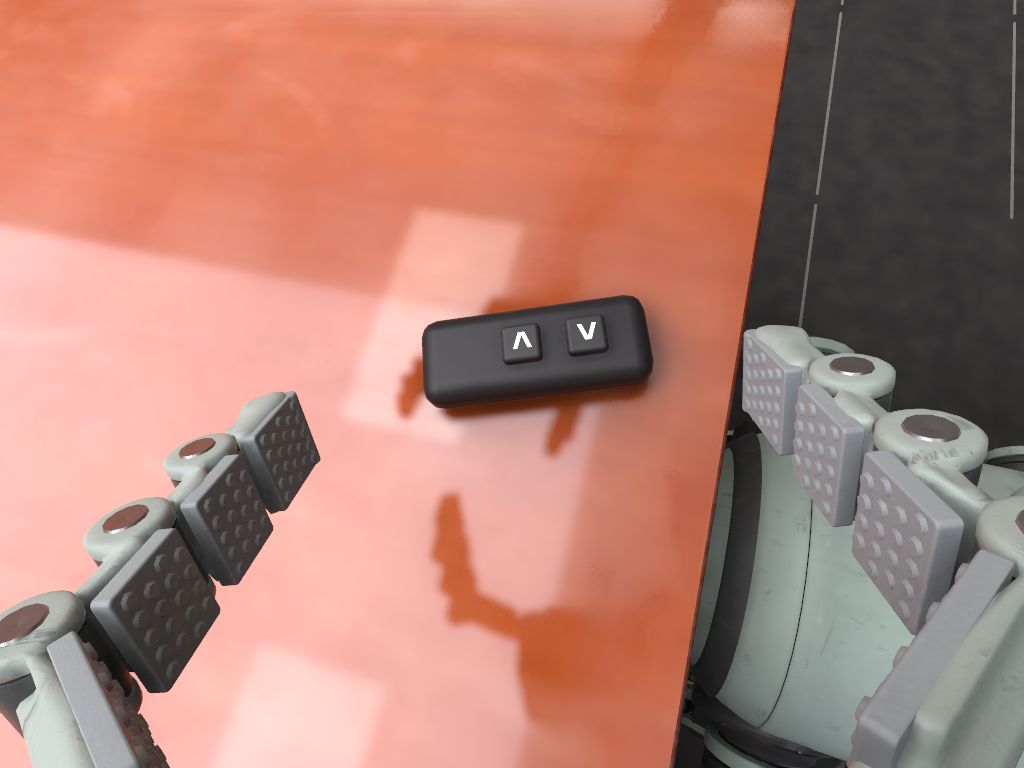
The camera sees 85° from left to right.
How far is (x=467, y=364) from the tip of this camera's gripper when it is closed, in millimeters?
81

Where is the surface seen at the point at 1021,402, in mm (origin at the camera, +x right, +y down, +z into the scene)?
(834, 30, 919)

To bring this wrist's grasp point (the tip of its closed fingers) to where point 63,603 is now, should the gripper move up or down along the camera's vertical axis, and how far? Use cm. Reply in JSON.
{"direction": "down", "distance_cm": 3.0}

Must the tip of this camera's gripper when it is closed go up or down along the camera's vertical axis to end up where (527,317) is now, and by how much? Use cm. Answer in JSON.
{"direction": "up", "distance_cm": 3.1}

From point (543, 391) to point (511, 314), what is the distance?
35 mm

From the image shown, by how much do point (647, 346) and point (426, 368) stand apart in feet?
0.294

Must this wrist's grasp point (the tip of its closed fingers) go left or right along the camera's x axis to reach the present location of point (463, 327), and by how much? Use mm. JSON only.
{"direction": "left", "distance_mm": 21}

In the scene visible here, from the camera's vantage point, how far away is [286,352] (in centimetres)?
26.4

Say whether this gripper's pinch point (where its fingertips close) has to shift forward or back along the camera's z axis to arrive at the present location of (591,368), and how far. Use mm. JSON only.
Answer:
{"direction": "forward", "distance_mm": 70}

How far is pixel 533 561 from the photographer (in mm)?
218

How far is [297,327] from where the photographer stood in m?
0.268

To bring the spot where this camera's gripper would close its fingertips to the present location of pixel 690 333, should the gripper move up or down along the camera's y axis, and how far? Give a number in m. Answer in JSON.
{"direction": "up", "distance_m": 0.025}

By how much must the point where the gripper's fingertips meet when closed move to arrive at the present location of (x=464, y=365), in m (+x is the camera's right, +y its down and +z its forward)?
(-0.021, -0.011, 0.078)

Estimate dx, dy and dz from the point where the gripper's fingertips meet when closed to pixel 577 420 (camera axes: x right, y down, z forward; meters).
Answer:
(0.026, 0.011, 0.084)

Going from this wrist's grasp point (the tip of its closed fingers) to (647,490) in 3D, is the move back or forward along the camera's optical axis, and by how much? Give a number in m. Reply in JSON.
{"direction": "forward", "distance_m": 0.071}

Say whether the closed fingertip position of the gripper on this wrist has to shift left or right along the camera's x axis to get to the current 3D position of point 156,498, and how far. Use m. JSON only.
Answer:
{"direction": "left", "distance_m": 0.072}

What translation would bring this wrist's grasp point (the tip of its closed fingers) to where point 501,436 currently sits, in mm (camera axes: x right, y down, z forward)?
(-6, 18, 87)

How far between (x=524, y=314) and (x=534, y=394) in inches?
1.32

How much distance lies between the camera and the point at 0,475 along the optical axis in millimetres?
265

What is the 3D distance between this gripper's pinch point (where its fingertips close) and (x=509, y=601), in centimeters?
10.3
